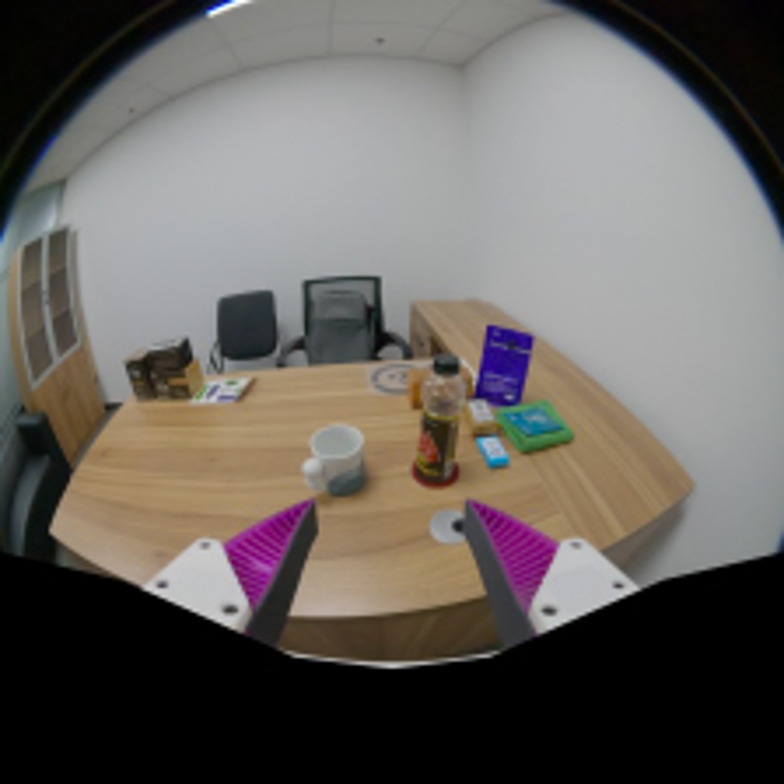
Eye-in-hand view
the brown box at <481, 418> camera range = 65 cm.
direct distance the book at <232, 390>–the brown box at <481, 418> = 68 cm.
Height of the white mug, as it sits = 9 cm.
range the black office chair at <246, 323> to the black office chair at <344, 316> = 63 cm.
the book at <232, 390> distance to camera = 81 cm.
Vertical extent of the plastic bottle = 22 cm.
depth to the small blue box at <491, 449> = 58 cm.
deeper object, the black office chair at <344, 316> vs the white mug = The black office chair.
